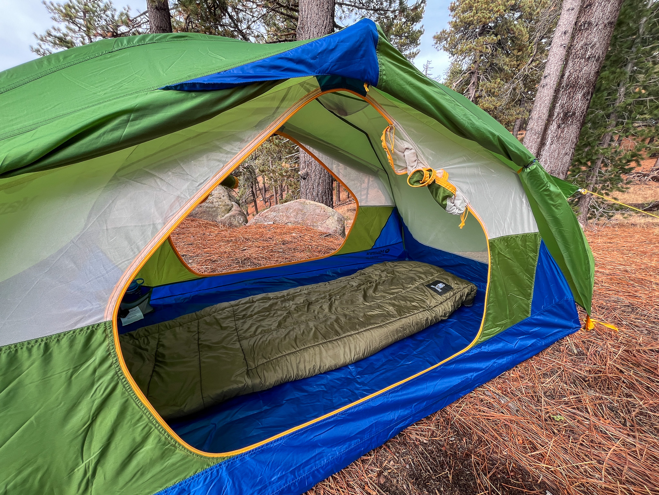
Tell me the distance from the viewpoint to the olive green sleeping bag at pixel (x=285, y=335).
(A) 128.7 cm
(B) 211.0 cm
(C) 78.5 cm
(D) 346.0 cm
(A) 128.7 cm
